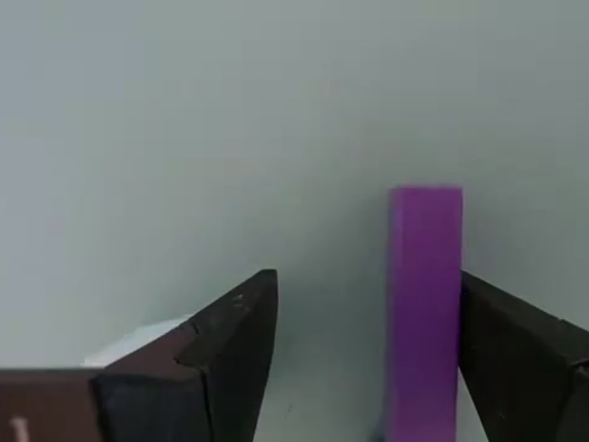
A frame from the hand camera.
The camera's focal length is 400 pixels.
What's the spacing between the jaw tips and the purple block seen at (425, 307)?
(A) 1 cm
(B) 2 cm
B
